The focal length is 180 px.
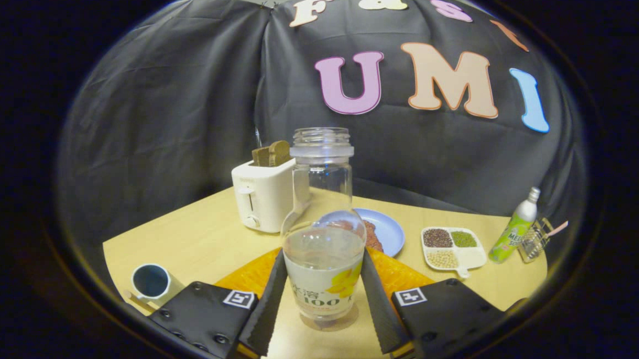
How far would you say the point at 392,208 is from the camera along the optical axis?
1.608ft

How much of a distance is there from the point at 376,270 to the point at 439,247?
28.8 cm

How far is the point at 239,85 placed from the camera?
0.760m

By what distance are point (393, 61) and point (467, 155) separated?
1.528ft

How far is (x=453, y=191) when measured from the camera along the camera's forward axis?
532 millimetres

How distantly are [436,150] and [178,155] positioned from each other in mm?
990

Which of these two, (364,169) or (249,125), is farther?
(249,125)

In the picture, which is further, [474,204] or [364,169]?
[364,169]

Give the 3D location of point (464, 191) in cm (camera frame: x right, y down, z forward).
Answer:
(53.0, 4.8, 50.1)

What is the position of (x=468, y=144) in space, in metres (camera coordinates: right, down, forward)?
(0.498, -0.135, 0.443)

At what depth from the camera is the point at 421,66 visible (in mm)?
425

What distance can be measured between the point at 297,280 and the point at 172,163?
0.743m

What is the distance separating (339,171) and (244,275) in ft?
0.321

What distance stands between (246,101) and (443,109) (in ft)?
3.001

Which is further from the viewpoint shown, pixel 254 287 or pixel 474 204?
pixel 474 204

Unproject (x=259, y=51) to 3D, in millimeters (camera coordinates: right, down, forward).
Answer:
(-375, -890, 774)

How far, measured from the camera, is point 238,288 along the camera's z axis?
0.252 feet

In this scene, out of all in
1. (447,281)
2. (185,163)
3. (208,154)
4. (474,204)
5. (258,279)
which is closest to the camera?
(447,281)

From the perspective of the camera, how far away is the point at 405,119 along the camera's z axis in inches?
21.90

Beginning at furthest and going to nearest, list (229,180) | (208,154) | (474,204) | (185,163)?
1. (229,180)
2. (208,154)
3. (185,163)
4. (474,204)

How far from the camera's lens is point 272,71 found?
81.8 cm

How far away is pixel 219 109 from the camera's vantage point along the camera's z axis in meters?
0.700

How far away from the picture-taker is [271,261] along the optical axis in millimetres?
116
